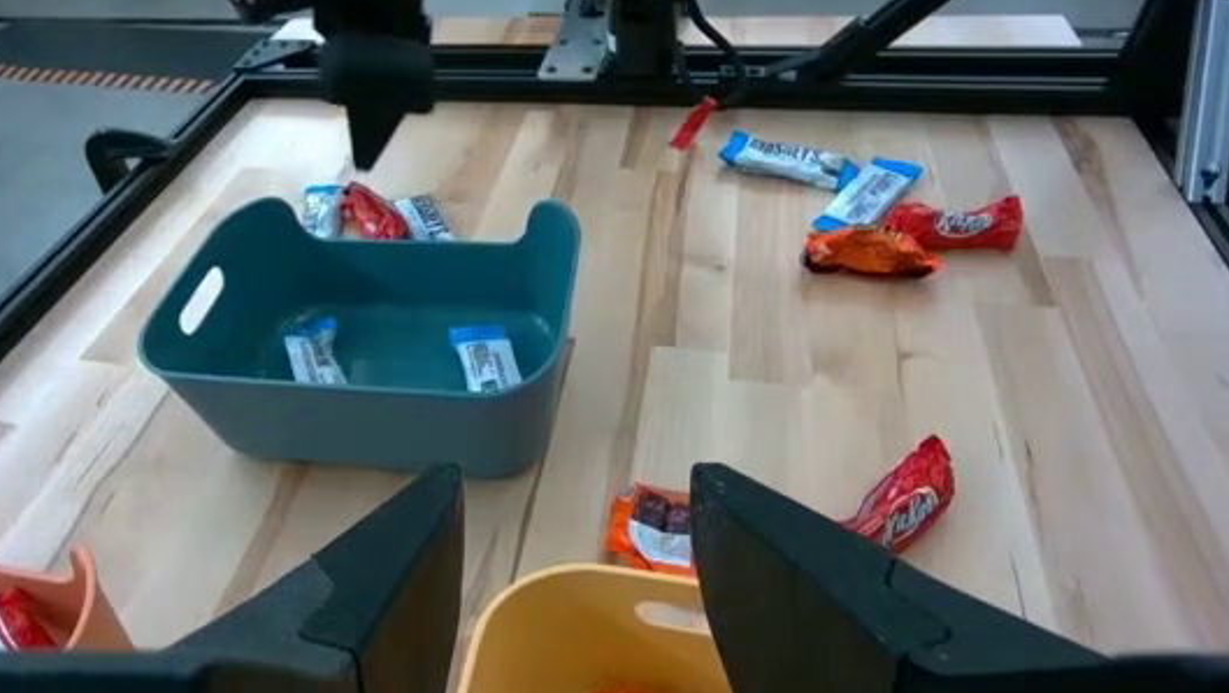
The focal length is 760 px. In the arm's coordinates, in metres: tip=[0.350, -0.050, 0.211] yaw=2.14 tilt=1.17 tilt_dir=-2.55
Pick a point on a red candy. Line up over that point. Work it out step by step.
Red candy: at (946, 229)
Spot straight below the gripper: below the picture
Error right in the picture: about 0.243 m
Error up in the picture: about 0.320 m
Picture right, in the arm's axes = (cos(yaw), sin(yaw)) = (cos(2.14), sin(2.14)) = (-0.539, 0.842)
Picture up, in the arm's axes = (-sin(yaw), cos(yaw)) = (-0.842, -0.539)
Move = error right * picture right + error up * picture up = 0.243 * (-0.539, 0.842) + 0.320 * (-0.842, -0.539) = (-0.400, 0.032) m
New position = tip + move = (0.350, -0.050) + (-0.400, 0.032) = (-0.050, -0.018) m
Distance to move = sqrt((-0.400)^2 + 0.032^2) = 0.401 m
Lined up to begin with (within 0.02 m)? 0.401 >= 0.02, so no
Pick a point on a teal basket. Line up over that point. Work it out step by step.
Teal basket: at (268, 277)
Spot straight below the gripper: below the picture
Error right in the picture: about -0.164 m
Error up in the picture: about 0.290 m
Picture right, in the arm's axes = (cos(yaw), sin(yaw)) = (cos(2.14), sin(2.14)) = (-0.539, 0.842)
Picture up, in the arm's axes = (-sin(yaw), cos(yaw)) = (-0.842, -0.539)
Move = error right * picture right + error up * picture up = -0.164 * (-0.539, 0.842) + 0.290 * (-0.842, -0.539) = (-0.156, -0.294) m
New position = tip + move = (0.350, -0.050) + (-0.156, -0.294) = (0.194, -0.344) m
Distance to move = sqrt((-0.156)^2 + (-0.294)^2) = 0.333 m
Lined up to begin with (within 0.02 m)? 0.333 >= 0.02, so no
